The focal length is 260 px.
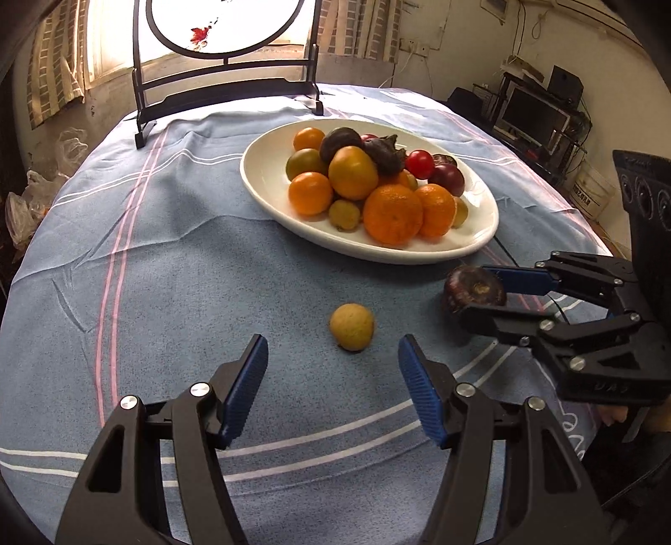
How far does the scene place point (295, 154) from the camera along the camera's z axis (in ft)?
0.69

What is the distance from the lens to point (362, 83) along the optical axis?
1.01 m

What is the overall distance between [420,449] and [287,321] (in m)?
0.11

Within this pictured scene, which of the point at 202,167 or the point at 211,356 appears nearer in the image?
the point at 211,356

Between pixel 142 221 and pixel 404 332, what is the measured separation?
0.24 metres

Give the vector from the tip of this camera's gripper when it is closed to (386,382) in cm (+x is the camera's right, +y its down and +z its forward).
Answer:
(3.1, 2.6, 0.4)

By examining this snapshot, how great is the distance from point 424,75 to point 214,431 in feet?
5.28

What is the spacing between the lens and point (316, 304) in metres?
0.16

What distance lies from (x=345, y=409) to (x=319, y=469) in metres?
0.04

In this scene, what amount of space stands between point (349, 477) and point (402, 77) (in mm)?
1516

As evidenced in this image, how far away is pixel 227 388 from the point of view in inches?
3.05

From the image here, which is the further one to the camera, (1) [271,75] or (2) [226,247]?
(1) [271,75]

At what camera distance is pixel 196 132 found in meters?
0.31

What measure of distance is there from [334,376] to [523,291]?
13.5 cm

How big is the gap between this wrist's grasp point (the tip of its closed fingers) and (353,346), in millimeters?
14

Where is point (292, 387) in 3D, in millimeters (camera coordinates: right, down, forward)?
(-21, 60, 128)

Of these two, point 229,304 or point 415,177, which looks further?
point 415,177

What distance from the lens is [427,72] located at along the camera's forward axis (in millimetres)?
1033

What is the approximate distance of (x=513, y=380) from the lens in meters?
0.14

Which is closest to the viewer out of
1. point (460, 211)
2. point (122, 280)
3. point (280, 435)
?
point (280, 435)

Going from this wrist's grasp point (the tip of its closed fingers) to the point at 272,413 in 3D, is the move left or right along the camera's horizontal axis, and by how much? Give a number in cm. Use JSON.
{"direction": "left", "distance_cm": 3.1}

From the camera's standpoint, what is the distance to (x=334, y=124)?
0.30 metres

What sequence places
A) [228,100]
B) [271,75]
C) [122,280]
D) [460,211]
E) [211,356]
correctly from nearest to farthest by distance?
[211,356] < [122,280] < [460,211] < [228,100] < [271,75]

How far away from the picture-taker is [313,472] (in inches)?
3.90

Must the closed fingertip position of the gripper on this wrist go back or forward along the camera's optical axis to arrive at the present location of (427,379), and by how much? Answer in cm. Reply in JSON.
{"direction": "back", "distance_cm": 4.7}

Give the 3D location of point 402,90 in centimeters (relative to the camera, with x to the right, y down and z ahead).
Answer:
(23.8, -63.1, 69.0)

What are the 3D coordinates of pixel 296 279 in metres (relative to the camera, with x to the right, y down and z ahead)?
(-0.024, 0.003, 0.170)
